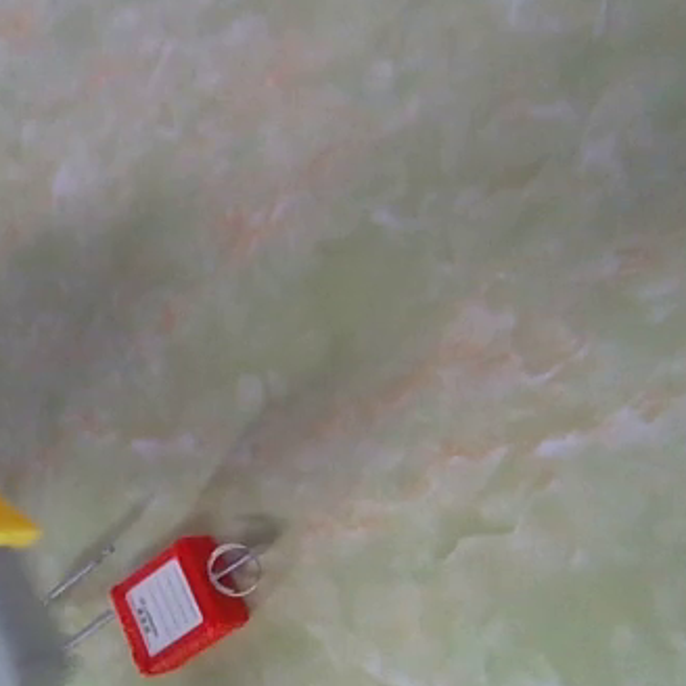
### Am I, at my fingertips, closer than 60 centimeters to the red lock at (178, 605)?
yes

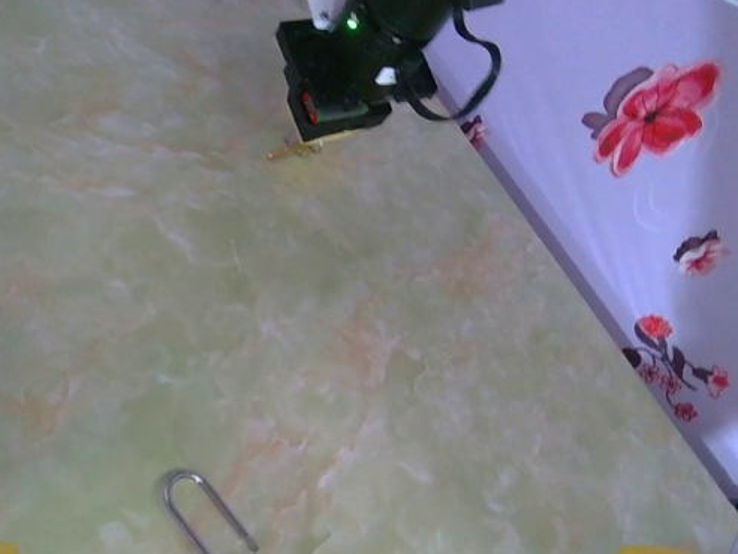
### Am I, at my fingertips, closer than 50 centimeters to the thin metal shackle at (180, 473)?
yes

